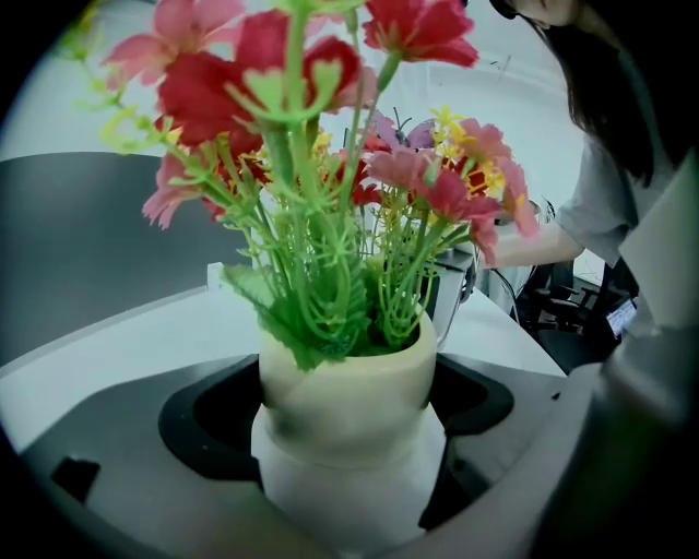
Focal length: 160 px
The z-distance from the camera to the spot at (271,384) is 2.8 inches.
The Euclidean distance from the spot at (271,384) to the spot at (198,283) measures 12.8 inches.
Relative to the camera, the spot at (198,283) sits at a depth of 10.3 inches.
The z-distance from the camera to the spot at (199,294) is 10.3 inches.
